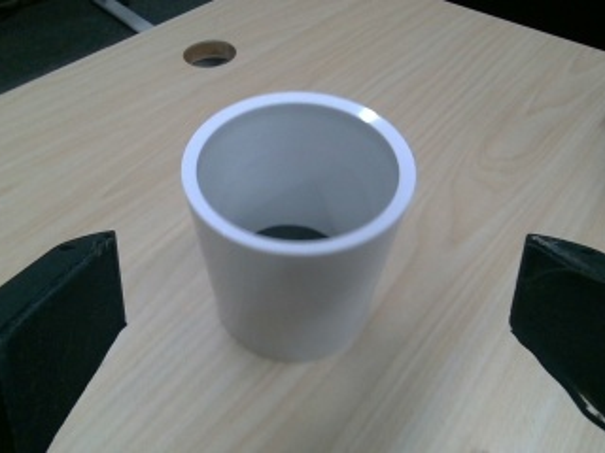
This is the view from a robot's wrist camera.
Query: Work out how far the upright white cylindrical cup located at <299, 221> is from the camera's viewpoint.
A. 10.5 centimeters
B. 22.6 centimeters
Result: B
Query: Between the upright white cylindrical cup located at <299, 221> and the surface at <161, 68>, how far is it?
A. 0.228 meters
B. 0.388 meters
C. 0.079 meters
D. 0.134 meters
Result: A
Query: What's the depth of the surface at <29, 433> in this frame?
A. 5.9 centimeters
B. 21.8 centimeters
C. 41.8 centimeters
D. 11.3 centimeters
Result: A
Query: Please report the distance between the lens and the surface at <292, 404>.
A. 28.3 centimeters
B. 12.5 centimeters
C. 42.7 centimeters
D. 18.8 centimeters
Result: D
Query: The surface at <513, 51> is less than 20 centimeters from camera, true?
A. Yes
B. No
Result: B
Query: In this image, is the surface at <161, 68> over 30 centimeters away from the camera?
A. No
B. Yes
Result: B
